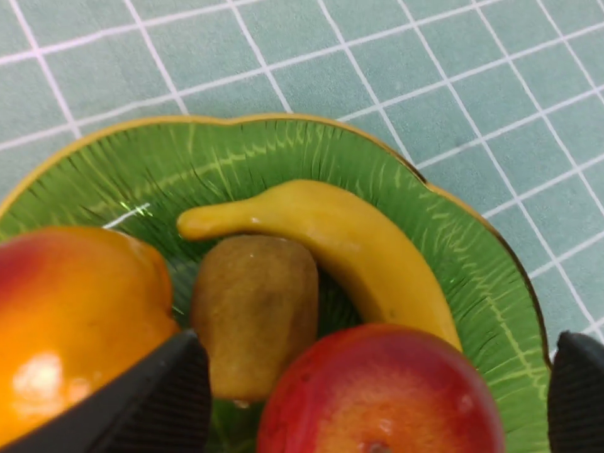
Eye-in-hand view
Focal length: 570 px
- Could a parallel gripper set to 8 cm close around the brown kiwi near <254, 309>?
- Yes.
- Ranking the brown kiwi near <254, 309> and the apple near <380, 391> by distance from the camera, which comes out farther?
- The brown kiwi.
